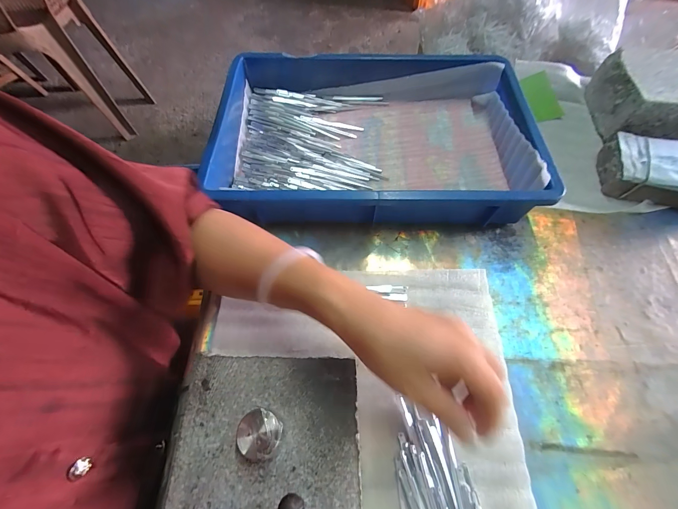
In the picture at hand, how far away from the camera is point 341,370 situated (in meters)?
0.279

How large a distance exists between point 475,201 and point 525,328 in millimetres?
158

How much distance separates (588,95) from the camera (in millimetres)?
537

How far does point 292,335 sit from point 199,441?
0.421 feet

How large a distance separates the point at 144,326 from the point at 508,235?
1.448 feet

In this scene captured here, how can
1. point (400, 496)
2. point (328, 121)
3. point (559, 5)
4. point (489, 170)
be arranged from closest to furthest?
point (400, 496), point (489, 170), point (328, 121), point (559, 5)

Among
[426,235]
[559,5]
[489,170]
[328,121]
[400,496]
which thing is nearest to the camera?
[400,496]

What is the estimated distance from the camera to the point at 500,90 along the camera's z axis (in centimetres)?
47.9

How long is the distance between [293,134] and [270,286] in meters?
0.314

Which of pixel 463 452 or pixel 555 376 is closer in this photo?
pixel 463 452

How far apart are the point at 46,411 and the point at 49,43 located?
1368 millimetres

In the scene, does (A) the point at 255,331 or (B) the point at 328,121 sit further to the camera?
(B) the point at 328,121

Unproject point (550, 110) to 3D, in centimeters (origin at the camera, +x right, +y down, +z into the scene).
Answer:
(37.3, -25.3, 54.1)

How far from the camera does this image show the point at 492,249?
15.97 inches

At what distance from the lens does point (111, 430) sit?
8.87 inches

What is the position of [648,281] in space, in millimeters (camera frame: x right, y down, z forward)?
(384, 33, 381)

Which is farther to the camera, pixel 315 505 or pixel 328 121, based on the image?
pixel 328 121

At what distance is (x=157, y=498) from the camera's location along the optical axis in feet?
0.912

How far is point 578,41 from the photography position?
0.769 m

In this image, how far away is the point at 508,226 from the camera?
419 mm

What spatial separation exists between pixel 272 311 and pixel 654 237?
0.518m

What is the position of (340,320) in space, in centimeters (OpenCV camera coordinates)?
(0.1, 4.6, 21.2)

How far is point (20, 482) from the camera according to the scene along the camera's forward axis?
175mm
